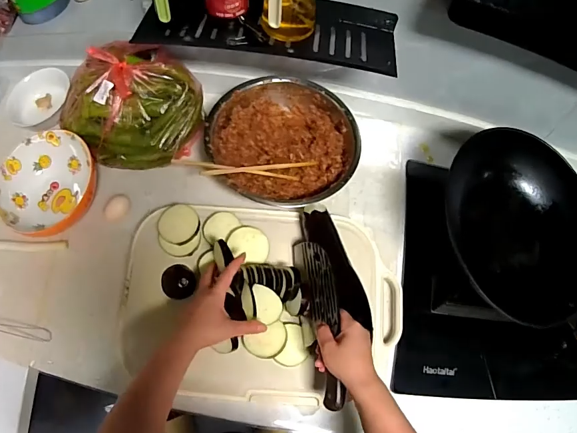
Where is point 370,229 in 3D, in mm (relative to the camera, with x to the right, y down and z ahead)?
(146, 22, 718)

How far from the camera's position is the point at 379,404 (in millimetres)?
438

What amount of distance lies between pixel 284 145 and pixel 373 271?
27.5 cm

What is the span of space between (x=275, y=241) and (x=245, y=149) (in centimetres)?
18.1

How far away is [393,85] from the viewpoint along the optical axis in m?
0.739

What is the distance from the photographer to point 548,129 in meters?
0.722

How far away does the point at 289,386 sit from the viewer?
589mm

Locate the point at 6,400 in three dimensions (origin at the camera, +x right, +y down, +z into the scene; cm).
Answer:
(-48.5, 32.1, 53.8)

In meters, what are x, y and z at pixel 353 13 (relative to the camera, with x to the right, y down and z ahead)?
(0.112, -0.323, 0.593)

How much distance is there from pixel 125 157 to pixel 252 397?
0.451m

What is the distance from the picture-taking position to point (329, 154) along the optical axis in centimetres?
72.8

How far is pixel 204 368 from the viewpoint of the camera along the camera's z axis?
0.605 m

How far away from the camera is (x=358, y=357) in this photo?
487mm

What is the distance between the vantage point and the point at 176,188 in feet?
2.324

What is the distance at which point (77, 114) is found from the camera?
0.645 metres
